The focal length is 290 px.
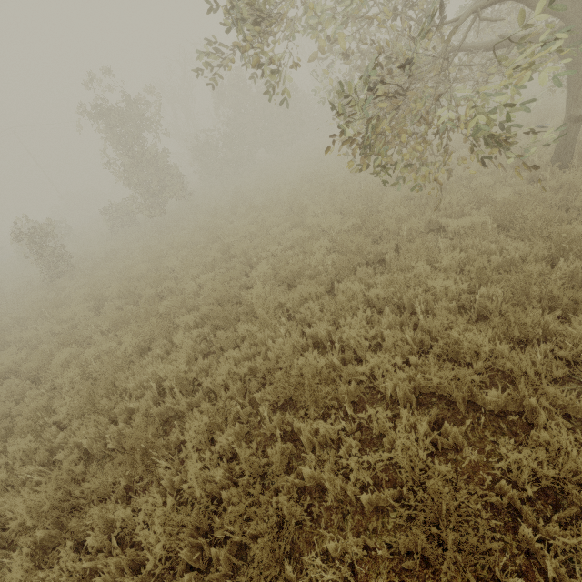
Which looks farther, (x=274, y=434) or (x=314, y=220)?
(x=314, y=220)

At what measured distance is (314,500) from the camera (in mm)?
3252

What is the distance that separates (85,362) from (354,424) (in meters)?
6.48

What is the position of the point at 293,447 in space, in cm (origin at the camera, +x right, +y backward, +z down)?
(3, -367, 198)

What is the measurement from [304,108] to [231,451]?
96.3ft

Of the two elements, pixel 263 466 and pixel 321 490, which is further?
pixel 263 466

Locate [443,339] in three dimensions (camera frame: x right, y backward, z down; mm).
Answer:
(2202, -4207, 703)

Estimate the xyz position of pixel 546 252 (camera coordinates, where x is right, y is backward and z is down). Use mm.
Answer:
(4075, -4633, -615)

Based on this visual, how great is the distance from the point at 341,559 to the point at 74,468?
373 cm

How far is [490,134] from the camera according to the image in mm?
4355

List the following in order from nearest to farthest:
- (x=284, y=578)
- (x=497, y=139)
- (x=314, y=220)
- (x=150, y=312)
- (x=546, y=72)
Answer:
(x=284, y=578) < (x=546, y=72) < (x=497, y=139) < (x=150, y=312) < (x=314, y=220)

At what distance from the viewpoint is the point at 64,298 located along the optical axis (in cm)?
1151

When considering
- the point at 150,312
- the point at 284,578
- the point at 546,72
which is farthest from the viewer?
the point at 150,312

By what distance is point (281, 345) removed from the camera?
16.4 ft

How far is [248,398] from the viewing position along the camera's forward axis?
15.6ft

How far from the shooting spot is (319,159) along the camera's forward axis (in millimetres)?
17328

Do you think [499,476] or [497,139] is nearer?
[499,476]

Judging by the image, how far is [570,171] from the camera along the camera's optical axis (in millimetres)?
6207

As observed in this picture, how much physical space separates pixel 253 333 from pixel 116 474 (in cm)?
294

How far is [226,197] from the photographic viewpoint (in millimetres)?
17188

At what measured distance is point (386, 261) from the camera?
22.3 feet

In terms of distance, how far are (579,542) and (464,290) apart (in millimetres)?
3441

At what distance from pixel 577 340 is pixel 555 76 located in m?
2.90
